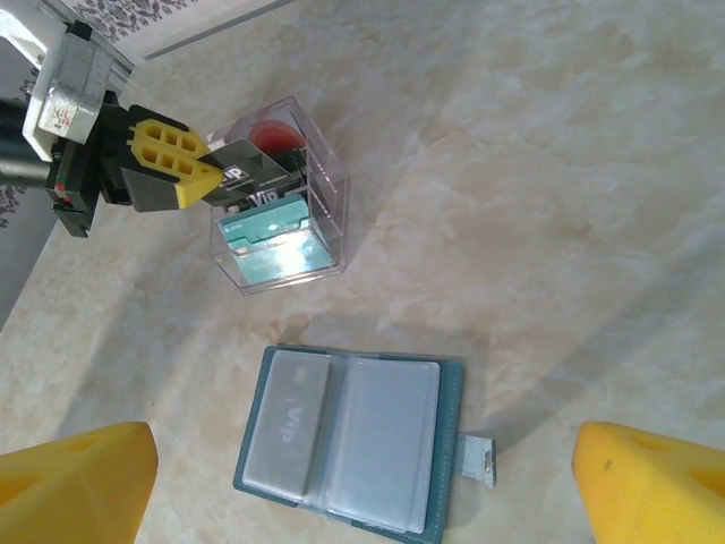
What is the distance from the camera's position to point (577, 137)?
29.5 centimetres

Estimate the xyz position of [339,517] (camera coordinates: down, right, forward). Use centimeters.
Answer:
(14.7, -1.4, 27.0)

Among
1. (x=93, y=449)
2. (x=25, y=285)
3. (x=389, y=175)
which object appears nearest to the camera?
(x=93, y=449)

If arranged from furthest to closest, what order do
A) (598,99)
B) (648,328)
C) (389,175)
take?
1. (389,175)
2. (598,99)
3. (648,328)

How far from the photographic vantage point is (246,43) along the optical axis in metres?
0.586

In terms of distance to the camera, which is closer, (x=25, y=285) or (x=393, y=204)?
(x=393, y=204)

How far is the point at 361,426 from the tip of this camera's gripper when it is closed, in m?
0.196

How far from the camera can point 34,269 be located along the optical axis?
637mm

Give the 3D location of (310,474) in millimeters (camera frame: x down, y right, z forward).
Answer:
(126, -33, 284)

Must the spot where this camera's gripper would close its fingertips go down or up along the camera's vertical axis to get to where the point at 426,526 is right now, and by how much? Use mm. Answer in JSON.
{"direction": "down", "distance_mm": 100}

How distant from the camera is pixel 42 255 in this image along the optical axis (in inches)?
25.30

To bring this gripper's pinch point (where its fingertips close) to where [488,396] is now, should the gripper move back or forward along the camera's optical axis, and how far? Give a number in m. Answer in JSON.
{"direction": "forward", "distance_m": 0.165}

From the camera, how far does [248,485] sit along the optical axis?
0.306 meters

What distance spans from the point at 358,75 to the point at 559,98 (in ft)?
0.668

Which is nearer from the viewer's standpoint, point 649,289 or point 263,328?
point 649,289

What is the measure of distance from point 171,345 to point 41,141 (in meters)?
0.216

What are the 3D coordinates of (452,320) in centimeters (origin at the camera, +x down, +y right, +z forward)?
(2.8, 5.8, 28.8)

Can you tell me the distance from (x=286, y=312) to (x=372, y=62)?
26.0cm

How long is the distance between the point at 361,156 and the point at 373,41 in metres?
0.147

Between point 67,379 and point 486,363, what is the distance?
17.97 inches

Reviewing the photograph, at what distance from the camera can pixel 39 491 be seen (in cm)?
6.4

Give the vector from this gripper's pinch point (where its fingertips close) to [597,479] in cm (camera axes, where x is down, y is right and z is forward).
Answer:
(0.4, 4.5, -0.7)

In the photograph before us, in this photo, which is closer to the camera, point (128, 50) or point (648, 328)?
point (648, 328)

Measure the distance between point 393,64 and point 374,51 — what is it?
0.037 m

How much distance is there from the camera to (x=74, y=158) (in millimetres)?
269

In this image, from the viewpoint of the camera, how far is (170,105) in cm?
62.8

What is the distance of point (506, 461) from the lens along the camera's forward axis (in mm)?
240
